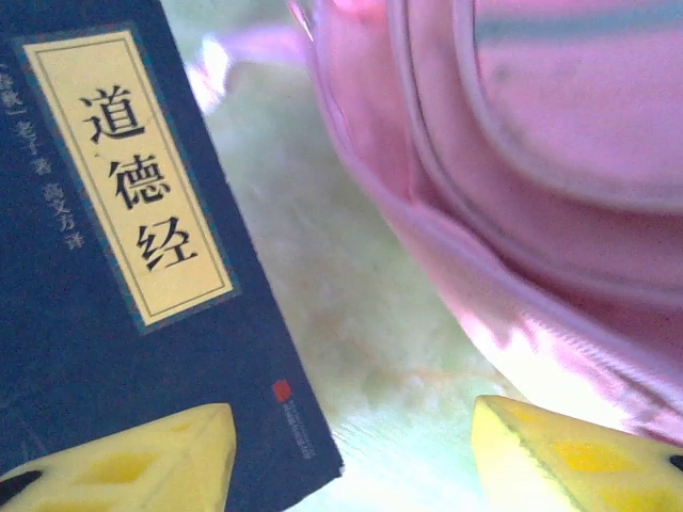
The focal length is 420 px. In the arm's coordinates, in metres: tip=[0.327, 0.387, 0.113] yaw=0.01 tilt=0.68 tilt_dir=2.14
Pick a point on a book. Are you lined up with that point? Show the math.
Book: at (141, 317)
Going straight down, the gripper lands at: (441, 364)
Gap right in the picture ≈ -0.072 m
Gap up in the picture ≈ 0.024 m
Picture right, in the arm's axes = (cos(yaw), sin(yaw)) = (cos(0.01), sin(0.01)) = (1.000, 0.010)
Picture up, in the arm's axes = (-sin(yaw), cos(yaw)) = (-0.010, 1.000)
Move = gap right × picture right + gap up × picture up = -0.072 × (1.000, 0.010) + 0.024 × (-0.010, 1.000) = (-0.072, 0.023) m
New position = tip + move = (0.327, 0.387) + (-0.072, 0.023) = (0.255, 0.410) m
Length of the move = √((-0.072)² + 0.023²) = 0.076 m
Lined up (within 0.02 m)? 0.076 ≥ 0.02, so no
